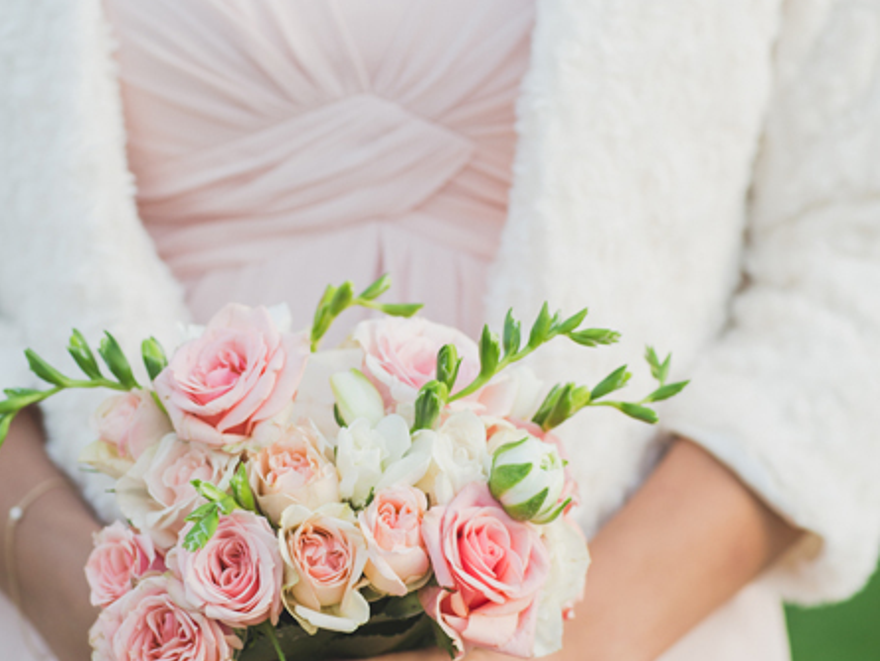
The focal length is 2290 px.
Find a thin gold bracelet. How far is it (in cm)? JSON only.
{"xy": [10, 545], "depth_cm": 96.7}
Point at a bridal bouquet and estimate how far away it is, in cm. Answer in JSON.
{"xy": [327, 527], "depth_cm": 78.4}
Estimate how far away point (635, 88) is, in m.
0.946
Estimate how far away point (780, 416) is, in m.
0.977
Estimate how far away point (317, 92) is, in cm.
97.4
